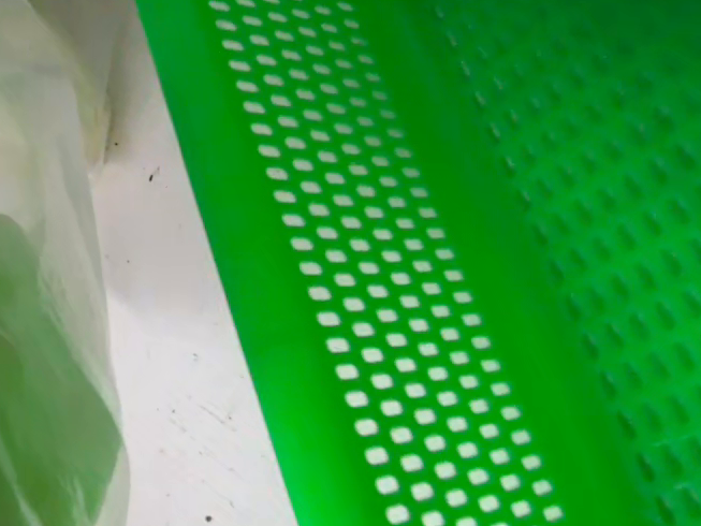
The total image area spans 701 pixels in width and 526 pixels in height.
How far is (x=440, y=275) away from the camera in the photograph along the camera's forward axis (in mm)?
245

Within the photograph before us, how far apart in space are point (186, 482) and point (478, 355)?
16.5 cm

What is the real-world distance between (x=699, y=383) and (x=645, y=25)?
0.097m

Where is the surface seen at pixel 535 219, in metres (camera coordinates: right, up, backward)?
(0.053, 0.011, -0.269)

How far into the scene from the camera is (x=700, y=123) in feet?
0.819

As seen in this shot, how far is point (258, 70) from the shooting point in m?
0.238

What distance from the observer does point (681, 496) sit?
0.792 feet

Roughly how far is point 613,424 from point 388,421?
78 millimetres

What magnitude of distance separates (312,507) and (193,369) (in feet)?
0.553

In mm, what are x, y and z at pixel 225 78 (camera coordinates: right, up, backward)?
(-38, 52, -228)

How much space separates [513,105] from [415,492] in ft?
0.424

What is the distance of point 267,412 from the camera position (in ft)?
0.640

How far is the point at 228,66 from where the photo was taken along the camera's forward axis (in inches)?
9.09

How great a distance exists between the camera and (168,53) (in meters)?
0.231

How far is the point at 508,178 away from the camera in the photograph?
0.274 meters

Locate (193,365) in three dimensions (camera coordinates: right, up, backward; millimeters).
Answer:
(-73, -45, -341)

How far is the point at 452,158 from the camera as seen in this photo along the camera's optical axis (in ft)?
0.901

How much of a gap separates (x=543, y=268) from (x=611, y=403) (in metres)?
0.043
